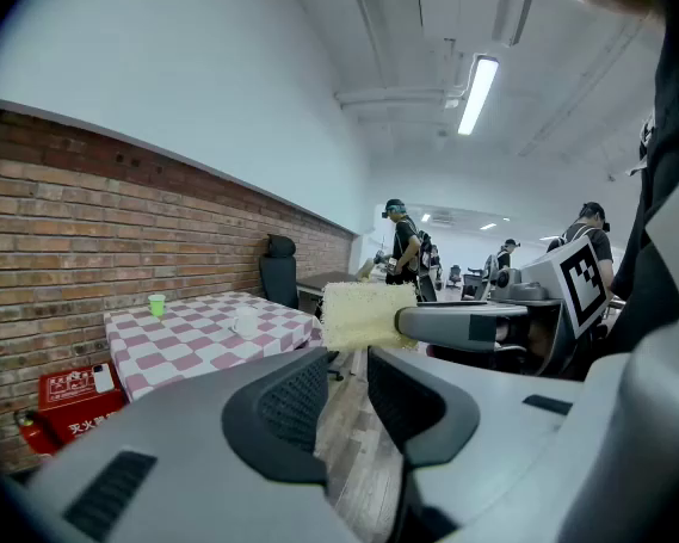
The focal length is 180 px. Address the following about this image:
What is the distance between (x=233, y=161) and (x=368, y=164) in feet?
9.590

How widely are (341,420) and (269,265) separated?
1224 millimetres

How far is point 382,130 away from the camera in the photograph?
2.435m

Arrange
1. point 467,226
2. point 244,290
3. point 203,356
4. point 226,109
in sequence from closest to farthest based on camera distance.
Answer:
point 203,356
point 226,109
point 244,290
point 467,226

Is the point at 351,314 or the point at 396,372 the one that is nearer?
the point at 396,372

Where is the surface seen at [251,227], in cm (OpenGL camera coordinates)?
(-63.3, 30.9, -120.1)

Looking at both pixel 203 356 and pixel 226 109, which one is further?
pixel 226 109

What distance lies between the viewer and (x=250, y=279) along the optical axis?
50.48 inches

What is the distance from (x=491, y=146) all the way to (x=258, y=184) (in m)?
3.811

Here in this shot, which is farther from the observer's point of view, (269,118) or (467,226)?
(467,226)

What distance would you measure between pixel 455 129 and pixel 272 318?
3.226 meters

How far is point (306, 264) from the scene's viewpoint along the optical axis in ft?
6.623

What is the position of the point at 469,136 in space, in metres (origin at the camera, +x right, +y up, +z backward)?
(2.226, 2.310, -2.185)

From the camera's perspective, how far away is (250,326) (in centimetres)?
66.3

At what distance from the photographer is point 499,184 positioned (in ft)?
7.949

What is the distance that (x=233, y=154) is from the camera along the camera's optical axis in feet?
2.552

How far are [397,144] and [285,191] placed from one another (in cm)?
284.4

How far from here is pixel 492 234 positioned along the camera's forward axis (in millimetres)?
3077

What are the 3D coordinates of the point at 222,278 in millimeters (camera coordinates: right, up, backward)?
(-748, -53, -1054)

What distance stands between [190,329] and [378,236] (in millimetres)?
3537

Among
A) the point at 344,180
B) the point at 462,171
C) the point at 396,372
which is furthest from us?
the point at 462,171

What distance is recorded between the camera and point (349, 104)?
1.684 m

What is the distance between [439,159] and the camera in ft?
8.957
